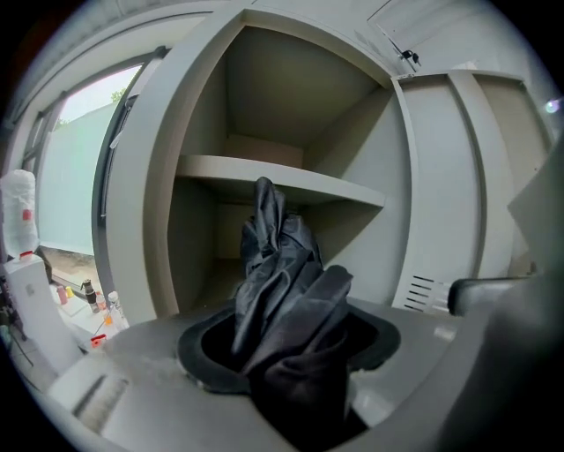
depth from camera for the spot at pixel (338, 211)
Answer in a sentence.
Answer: It's 28.8 cm away.
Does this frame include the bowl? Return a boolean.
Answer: False
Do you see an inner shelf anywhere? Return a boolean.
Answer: True
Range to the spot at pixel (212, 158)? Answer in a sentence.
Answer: Its depth is about 10.6 cm.
